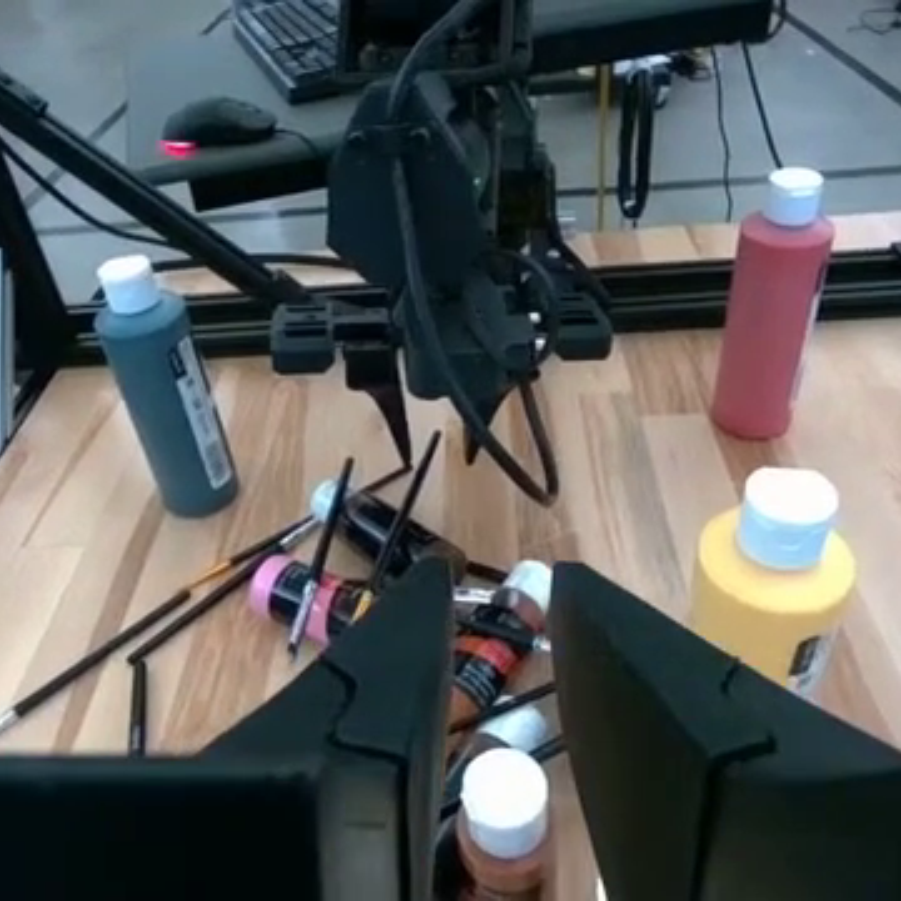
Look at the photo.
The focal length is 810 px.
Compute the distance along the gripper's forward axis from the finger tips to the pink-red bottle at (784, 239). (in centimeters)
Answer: Still 35.9 centimeters.
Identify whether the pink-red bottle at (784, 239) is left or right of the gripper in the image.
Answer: right
